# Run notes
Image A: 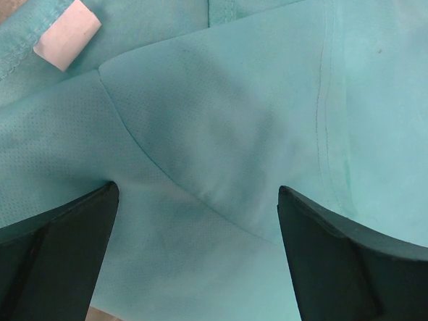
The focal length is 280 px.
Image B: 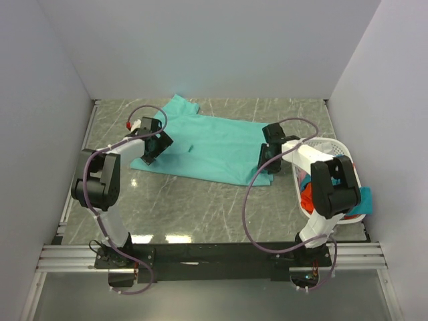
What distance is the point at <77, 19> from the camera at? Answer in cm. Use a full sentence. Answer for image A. From where the picture was taken, the point at <77, 19> is about 11.5 cm away.
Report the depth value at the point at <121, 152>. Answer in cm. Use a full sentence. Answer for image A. The camera is separated from the point at <121, 152> by 14.7 cm.
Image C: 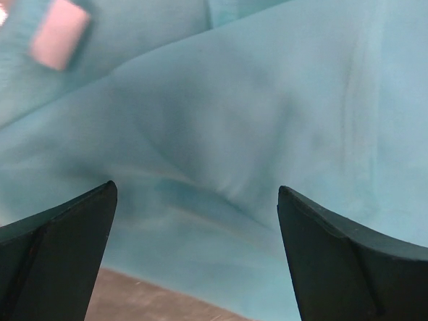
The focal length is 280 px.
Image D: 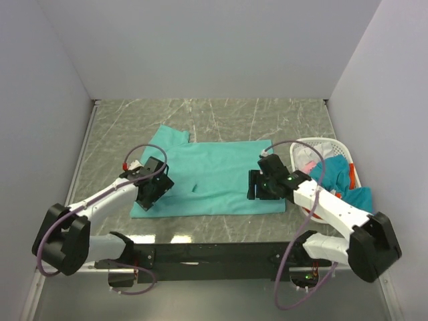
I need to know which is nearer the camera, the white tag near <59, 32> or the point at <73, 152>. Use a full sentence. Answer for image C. The white tag near <59, 32> and the point at <73, 152> differ in depth, and the closer of them is the white tag near <59, 32>.
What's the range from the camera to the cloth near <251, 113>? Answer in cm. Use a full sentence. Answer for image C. The estimated depth of the cloth near <251, 113> from the camera is 16.0 cm.
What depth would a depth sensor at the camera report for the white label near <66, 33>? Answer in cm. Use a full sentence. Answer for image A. The camera's distance to the white label near <66, 33> comes out to 11.6 cm.
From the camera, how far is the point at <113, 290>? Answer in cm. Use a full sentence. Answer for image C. The distance between the lens and the point at <113, 290> is 20.0 cm.
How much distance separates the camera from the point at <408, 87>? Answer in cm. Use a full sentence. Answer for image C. The point at <408, 87> lies at roughly 18.0 cm from the camera.
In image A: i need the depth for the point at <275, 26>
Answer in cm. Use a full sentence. The camera sees the point at <275, 26> at a depth of 15.5 cm.
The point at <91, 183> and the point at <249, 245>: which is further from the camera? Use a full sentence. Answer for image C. Between the point at <91, 183> and the point at <249, 245>, the more distant from the lens is the point at <249, 245>.
